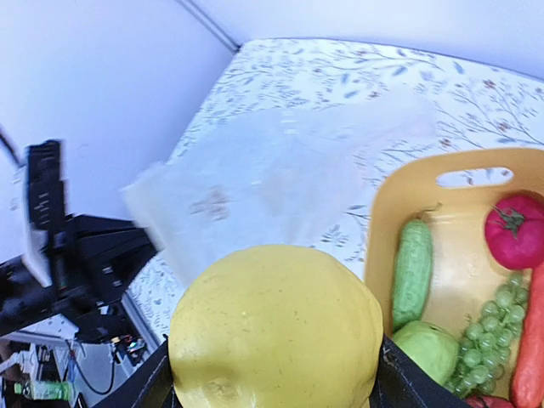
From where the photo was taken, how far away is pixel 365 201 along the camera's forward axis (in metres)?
0.379

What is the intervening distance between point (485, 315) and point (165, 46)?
2.684 ft

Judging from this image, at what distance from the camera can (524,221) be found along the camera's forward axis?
201mm

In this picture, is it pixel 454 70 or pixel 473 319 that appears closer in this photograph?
pixel 473 319

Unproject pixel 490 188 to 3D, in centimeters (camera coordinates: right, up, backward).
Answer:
(22.6, 1.5, -24.3)

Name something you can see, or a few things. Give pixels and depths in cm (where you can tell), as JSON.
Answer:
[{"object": "bag", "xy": [272, 184]}, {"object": "red tomato-like fruit", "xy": [516, 230], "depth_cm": 20.5}, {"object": "cucumber", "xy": [411, 270], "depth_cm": 27.7}, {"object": "lemon", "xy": [275, 327], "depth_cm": 7.1}]

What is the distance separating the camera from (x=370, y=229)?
0.244 m

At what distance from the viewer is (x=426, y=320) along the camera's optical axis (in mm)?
280

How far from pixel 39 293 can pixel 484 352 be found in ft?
1.277

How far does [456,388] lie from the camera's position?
21.6cm

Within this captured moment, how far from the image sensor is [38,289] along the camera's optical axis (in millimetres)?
156

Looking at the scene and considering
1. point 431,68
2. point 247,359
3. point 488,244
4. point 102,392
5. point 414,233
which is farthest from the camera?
point 102,392

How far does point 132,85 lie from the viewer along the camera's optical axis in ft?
2.010

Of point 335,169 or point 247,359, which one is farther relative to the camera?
point 335,169

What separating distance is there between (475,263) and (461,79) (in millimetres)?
270

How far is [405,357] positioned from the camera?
7.2cm

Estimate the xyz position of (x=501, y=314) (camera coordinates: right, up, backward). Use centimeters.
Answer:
(23.4, -11.6, -21.8)

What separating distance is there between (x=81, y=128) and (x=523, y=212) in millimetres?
798
